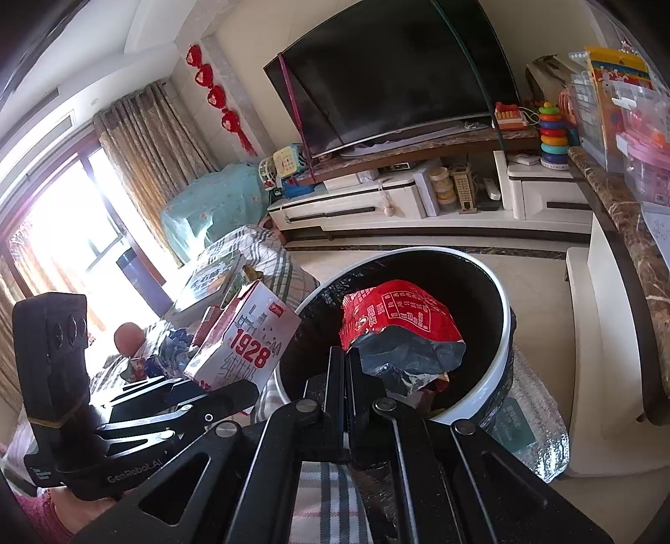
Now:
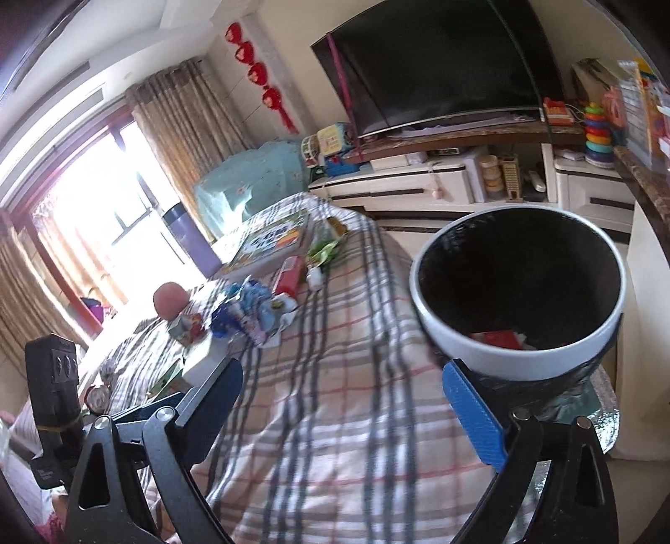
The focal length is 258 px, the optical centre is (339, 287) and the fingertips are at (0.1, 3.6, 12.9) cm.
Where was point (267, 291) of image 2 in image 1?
[185, 343]
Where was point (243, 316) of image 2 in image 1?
[163, 368]
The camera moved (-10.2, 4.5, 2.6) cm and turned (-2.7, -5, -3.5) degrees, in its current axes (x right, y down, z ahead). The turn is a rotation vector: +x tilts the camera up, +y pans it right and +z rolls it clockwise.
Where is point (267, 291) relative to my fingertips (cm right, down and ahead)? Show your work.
Same point in image 1: (185, 343)
Lens distortion: too large to triangulate
Depth by eye ≈ 28.2 cm
Right of the camera ≈ -8.1 cm
Down from the camera ≈ 0.5 cm
From the fingertips = (right, down, depth) - fingertips = (-8.1, 0.5, 28.2) - (0.1, 3.6, 12.9) = (-8.2, -3.1, 15.3) cm
Between the fingers? no
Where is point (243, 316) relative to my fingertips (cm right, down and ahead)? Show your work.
Same point in image 1: (163, 368)
Lens distortion: too large to triangulate
Depth by eye ≈ 25.9 cm
Right of the camera ≈ -10.2 cm
Down from the camera ≈ 3.1 cm
From the fingertips = (right, down, depth) - fingertips = (-10.2, 3.1, 25.9) - (0.1, 3.6, 12.9) = (-10.3, -0.5, 13.0) cm
Between the fingers? no
